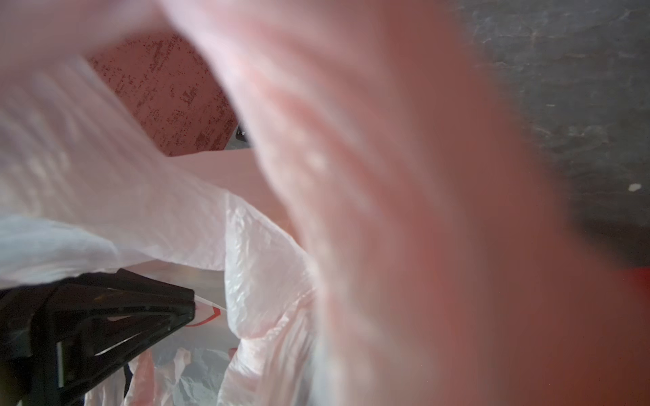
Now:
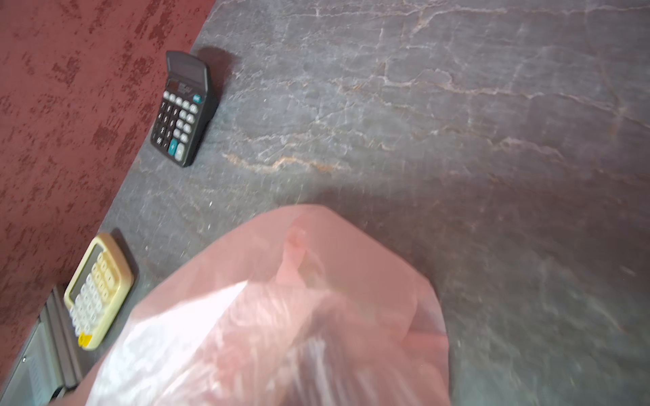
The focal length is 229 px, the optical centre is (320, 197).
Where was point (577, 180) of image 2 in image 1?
[516, 72]
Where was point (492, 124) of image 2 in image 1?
[464, 61]
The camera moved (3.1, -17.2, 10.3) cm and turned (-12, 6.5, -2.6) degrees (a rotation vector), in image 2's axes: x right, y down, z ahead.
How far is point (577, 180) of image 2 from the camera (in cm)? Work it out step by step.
Same point in image 1: (516, 72)
Lens distortion: small, but non-square pixels can throw off triangulation
Depth ≈ 15.6 cm
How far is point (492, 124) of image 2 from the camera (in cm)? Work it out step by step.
Same point in image 1: (464, 61)
Lens distortion: small, but non-square pixels can throw off triangulation
Depth ≈ 18.4 cm
